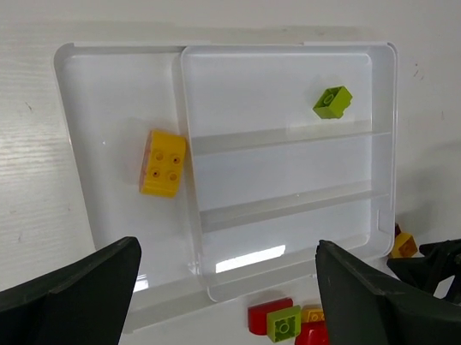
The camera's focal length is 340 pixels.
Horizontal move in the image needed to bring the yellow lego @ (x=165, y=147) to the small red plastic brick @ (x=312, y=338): right.
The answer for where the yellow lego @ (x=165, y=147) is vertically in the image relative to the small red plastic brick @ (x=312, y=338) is up.
